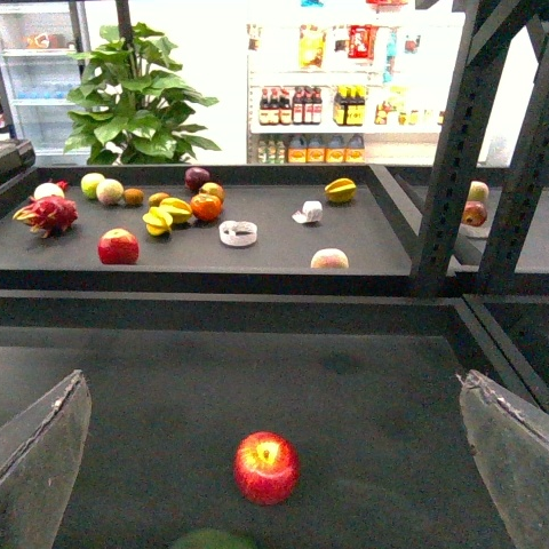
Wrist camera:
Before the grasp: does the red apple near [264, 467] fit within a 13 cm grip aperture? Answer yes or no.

yes

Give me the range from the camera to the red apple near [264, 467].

roughly 53.0 cm

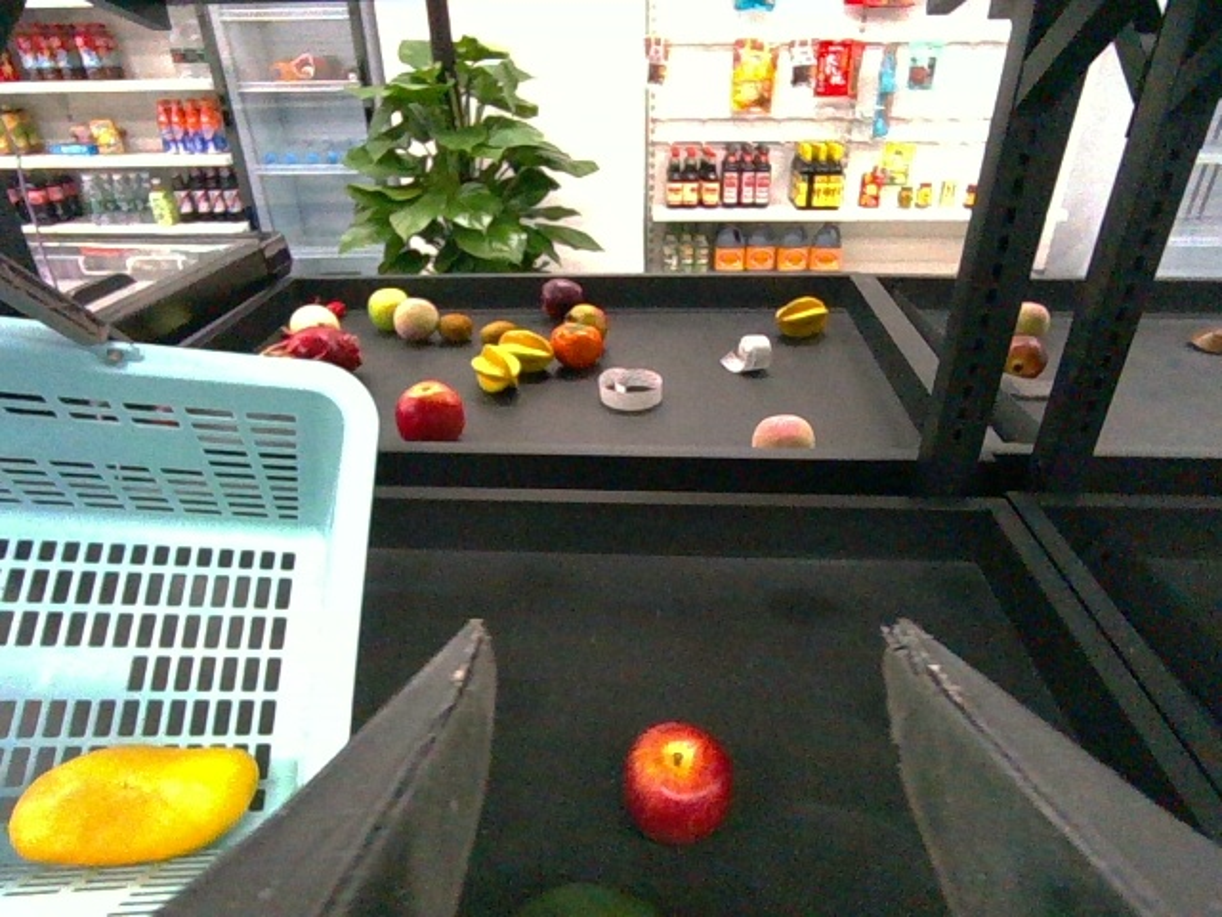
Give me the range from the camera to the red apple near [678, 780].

roughly 52.8 cm

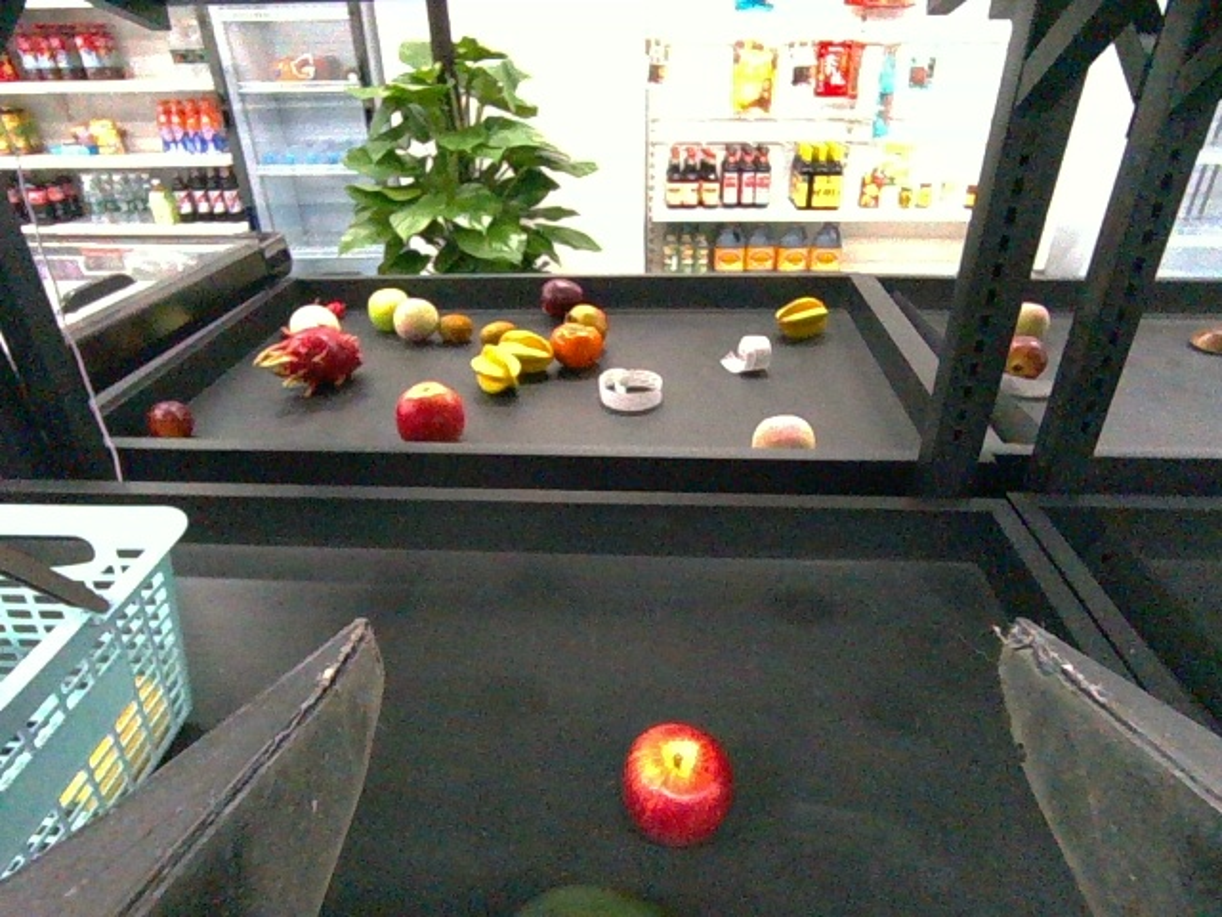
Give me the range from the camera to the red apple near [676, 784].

roughly 52.6 cm

